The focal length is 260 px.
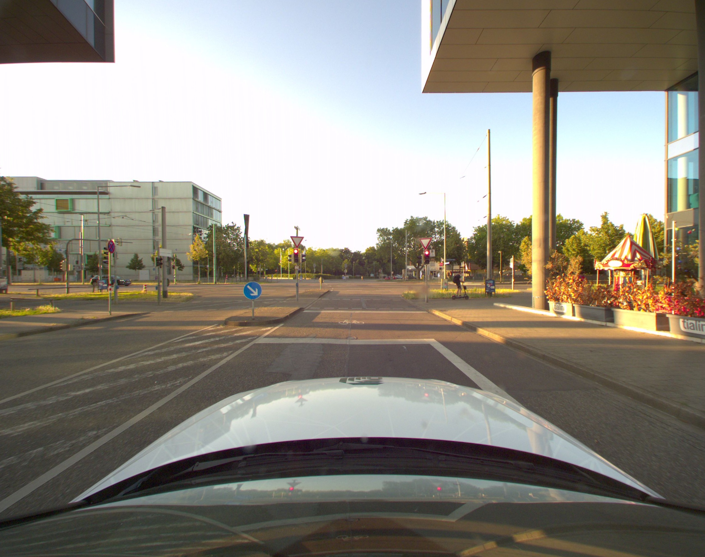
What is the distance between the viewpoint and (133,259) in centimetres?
6464

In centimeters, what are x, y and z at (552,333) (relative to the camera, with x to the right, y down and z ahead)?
(464, 133, 628)

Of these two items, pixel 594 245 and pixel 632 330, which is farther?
pixel 594 245

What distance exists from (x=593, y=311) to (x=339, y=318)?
25.8ft

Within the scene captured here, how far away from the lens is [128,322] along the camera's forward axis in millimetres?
9588

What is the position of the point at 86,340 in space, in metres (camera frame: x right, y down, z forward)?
(-6.89, 1.60, 6.72)

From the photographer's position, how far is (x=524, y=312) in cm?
995

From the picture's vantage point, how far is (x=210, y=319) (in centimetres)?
977

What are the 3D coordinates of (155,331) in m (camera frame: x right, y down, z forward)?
(-5.92, 1.59, 7.75)

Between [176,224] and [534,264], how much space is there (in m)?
82.3

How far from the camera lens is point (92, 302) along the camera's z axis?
53.6 feet

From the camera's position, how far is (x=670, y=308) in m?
6.00

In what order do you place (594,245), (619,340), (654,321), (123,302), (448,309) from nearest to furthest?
1. (619,340)
2. (654,321)
3. (448,309)
4. (123,302)
5. (594,245)

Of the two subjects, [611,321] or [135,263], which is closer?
[611,321]

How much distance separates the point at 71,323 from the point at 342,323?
9.49 metres

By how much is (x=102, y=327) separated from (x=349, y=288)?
859 inches

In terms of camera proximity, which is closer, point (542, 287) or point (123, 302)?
point (542, 287)

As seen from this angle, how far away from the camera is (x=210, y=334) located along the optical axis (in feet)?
23.1

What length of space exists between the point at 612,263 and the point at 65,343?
16286 mm

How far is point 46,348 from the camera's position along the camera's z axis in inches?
237

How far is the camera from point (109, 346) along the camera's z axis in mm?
6103

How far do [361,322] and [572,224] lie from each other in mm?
75309

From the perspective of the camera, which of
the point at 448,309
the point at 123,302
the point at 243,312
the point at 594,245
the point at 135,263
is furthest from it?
the point at 135,263
